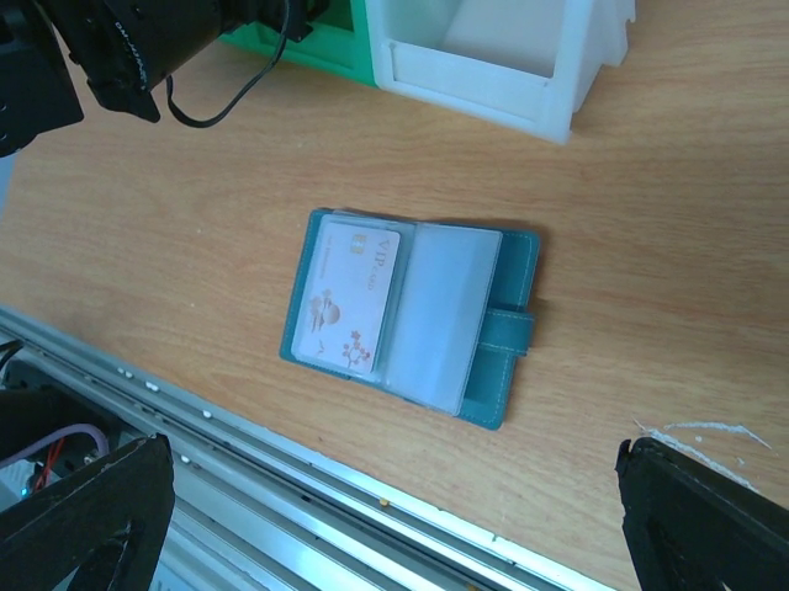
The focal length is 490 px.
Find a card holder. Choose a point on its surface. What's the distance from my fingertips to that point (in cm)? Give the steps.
Where the fingertips would meet: at (394, 463), depth ≈ 9.5 cm
Card holder: at (477, 326), depth ≈ 23.5 cm
Forward = object depth - fingertip depth = 23.5 - 9.5 = 14.0 cm
Right of the fingertips ≈ 4.1 cm
Down from the fingertips ≈ -1.7 cm
Total distance = √(forward² + right² + down²) = √(14.0² + 4.1² + (-1.7)²) = 14.7 cm
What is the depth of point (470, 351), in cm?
23.4
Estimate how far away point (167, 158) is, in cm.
42.8
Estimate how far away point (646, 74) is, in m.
0.242
